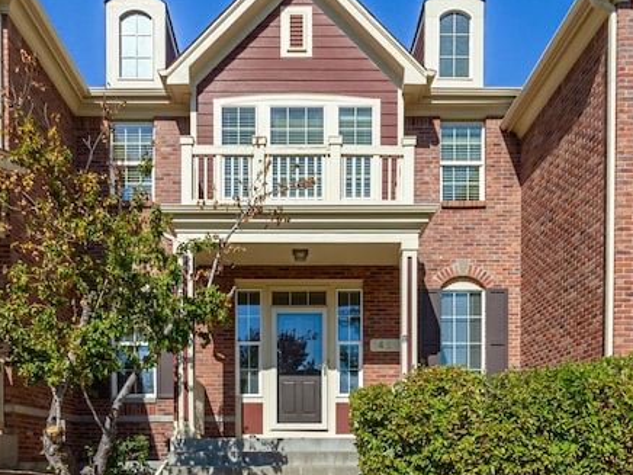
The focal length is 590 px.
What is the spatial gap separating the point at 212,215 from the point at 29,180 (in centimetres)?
299

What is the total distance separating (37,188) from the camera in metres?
9.07

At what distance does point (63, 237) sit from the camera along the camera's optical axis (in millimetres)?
6724

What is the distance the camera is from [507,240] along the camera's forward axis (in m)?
11.6

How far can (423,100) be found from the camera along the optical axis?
11445 millimetres

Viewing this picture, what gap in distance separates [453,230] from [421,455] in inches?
227

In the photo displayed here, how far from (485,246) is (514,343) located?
187 cm

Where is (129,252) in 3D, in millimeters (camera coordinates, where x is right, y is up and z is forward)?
(-2141, -167, 6667)

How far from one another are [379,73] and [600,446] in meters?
7.16

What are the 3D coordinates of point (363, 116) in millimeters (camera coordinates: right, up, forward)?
(843, 2185, 10855)

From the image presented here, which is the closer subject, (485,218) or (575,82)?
(575,82)

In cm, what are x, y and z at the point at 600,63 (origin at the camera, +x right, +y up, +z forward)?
(386, 239, 846)

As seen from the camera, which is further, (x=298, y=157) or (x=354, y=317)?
(x=354, y=317)

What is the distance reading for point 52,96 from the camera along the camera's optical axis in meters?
10.1

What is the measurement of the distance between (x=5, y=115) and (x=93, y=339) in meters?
4.07

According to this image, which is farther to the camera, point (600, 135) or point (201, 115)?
point (201, 115)

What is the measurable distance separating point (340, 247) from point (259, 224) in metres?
1.46

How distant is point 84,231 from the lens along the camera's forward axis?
6506mm

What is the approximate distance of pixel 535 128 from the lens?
10987mm

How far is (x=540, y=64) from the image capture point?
9951mm

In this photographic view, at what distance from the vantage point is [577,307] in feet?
29.7
